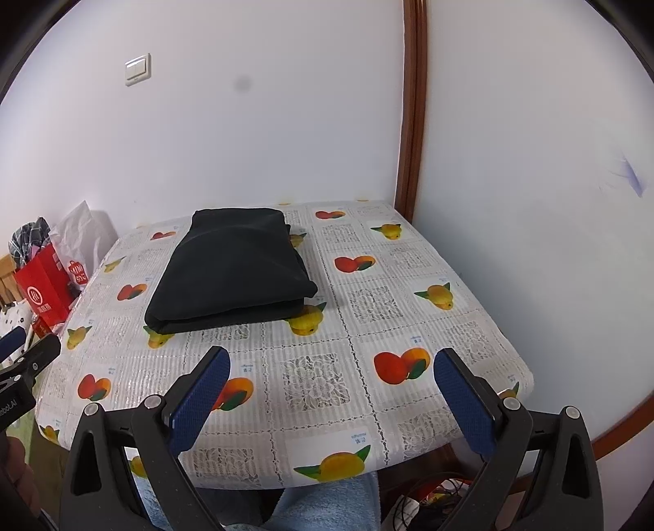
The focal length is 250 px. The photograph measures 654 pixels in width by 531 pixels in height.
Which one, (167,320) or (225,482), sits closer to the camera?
(225,482)

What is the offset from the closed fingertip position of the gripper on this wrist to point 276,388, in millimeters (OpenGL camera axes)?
(-66, -100, -155)

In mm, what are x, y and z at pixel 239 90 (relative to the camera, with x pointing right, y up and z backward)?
(-235, 488, -496)

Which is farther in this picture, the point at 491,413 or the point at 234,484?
the point at 234,484

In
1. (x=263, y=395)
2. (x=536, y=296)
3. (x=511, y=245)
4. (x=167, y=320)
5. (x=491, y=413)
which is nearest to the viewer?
(x=491, y=413)

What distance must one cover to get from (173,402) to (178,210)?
75.4 centimetres

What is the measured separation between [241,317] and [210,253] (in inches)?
5.05

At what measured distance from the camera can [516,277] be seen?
429 mm

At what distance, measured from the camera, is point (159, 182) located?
58.2cm

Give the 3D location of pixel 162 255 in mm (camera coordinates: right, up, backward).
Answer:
(-403, 52, -509)

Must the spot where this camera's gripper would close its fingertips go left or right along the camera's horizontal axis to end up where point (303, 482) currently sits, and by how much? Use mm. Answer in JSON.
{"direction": "left", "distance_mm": 29}

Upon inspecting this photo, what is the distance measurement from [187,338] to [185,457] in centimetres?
18.4

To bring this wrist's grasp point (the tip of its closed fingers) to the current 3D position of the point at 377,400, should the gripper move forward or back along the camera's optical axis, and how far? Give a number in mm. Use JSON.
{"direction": "forward", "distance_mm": 144}

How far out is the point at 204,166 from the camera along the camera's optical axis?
0.598 metres

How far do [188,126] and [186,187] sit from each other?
0.594 feet

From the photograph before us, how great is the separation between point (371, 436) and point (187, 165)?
2.458 feet

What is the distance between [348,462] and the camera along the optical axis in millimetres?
214

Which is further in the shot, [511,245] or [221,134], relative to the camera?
[221,134]

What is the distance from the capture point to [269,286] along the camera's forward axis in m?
0.340

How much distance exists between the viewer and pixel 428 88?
51.2 centimetres

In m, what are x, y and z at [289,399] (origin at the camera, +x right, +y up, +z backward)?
(-0.048, -0.145, -0.273)

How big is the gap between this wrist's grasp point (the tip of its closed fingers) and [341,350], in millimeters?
212

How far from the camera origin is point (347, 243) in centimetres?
54.8

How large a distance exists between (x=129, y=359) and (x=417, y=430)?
416mm

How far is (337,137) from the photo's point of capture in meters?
0.633

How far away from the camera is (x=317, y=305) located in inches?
15.72

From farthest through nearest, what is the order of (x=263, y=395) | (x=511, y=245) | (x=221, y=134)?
(x=221, y=134), (x=511, y=245), (x=263, y=395)
